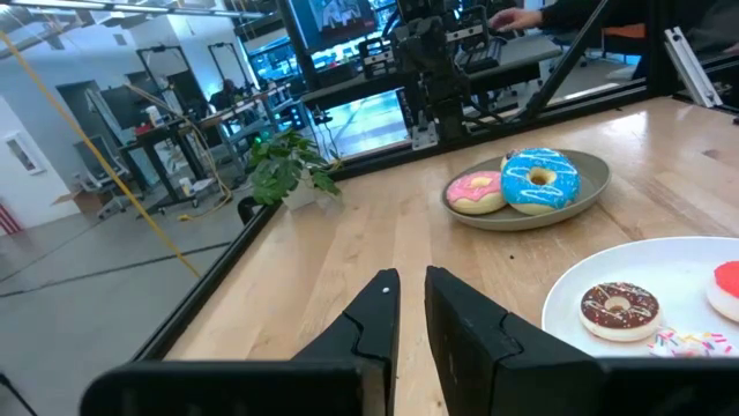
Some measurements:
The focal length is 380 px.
Prompt: If the picture were rotated 270 degrees clockwise, would the pink donut at [473, 191] appear above or below the brown mini donut at [619, 307]?
Response: Below.

Prompt: Would an on-camera flash light the brown mini donut at [619, 307] less strongly than the pink donut at [473, 191]?
Response: No.

Prompt: Which half of the picture would contain the blue mini donut at [539, 180], left or right, after a flip that keeps the top and bottom edges where they are?
Response: Left.

Prompt: Which way should the wrist camera pan, left or right, to push the white plate at [667, 265] out of the image soonest?
Response: Left.

Prompt: If the blue mini donut at [539, 180] were nudged toward the picture's centre line, which way would it travel, left or right?
Response: Left.

Prompt: Suppose someone insists the brown mini donut at [619, 307] is not farther from the camera than the blue mini donut at [539, 180]. Are they right or wrong?
Response: Right.

